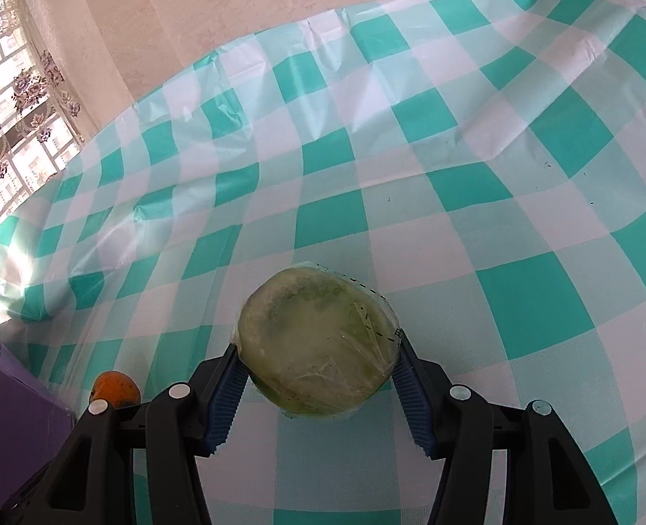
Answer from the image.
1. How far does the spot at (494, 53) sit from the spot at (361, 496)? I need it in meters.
0.384 meters.
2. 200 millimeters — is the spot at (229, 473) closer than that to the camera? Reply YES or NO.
YES.
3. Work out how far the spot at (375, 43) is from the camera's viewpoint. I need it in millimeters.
257 millimeters.
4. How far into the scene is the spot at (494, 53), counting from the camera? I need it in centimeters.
21.1 centimeters.
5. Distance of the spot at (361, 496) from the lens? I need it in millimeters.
91 millimeters.
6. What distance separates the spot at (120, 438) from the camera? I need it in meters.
0.057 meters.
